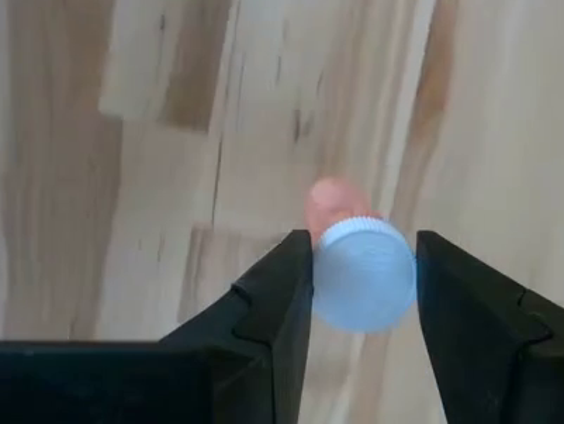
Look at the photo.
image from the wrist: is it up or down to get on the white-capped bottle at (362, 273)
down

